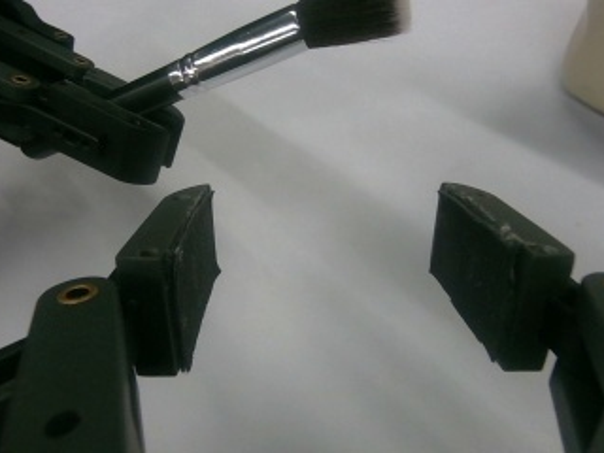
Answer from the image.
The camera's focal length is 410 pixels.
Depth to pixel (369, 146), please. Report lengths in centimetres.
Roughly 20.7 centimetres from the viewpoint.
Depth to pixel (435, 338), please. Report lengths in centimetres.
Roughly 16.2 centimetres from the viewpoint.
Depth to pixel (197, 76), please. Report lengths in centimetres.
Roughly 13.1 centimetres from the viewpoint.
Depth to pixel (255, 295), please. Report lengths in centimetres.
Roughly 18.6 centimetres from the viewpoint.
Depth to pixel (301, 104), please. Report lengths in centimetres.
Roughly 22.8 centimetres from the viewpoint.
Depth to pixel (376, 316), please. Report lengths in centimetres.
Roughly 17.1 centimetres from the viewpoint.
